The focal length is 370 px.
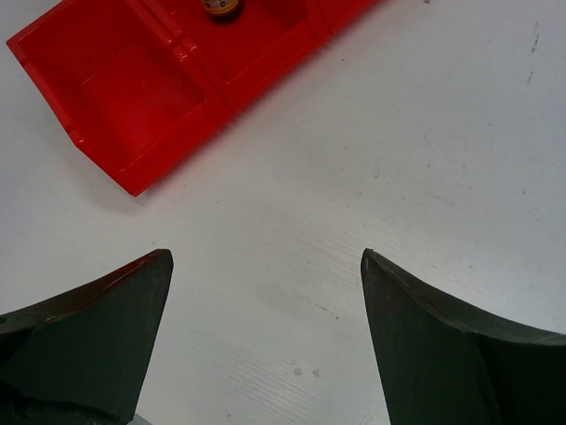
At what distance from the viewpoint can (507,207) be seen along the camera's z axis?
31.2cm

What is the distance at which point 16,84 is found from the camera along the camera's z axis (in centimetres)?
42.5

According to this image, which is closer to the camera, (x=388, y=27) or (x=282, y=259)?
(x=282, y=259)

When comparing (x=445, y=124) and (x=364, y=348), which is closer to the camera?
(x=364, y=348)

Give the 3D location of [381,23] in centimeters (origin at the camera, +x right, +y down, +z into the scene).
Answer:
(10.2, -19.5, 37.6)

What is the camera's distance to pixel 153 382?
0.315 metres

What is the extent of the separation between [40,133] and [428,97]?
1.360 ft

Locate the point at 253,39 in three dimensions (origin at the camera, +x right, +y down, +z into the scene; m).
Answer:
(-0.032, -0.183, 0.386)

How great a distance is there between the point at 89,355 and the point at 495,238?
1.038 feet

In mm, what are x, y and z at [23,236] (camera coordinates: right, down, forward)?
(-269, 25, 371)

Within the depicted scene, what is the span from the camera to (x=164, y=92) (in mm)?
387

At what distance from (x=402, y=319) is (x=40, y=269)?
1.244 ft

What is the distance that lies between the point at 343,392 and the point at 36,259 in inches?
12.67

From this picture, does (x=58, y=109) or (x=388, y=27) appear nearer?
(x=58, y=109)

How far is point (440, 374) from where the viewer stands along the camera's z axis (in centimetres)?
7.7

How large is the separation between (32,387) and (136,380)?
0.052 metres

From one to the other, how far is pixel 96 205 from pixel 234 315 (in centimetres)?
18.4

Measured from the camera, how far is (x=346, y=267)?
0.318 meters

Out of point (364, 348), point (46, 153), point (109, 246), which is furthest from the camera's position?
point (46, 153)

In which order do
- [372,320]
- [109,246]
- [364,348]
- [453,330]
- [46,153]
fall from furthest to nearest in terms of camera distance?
[46,153] > [109,246] > [364,348] > [372,320] > [453,330]

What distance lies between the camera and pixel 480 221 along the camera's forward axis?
31.2 cm

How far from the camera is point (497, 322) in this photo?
0.079 metres

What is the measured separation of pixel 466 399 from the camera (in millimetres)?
67
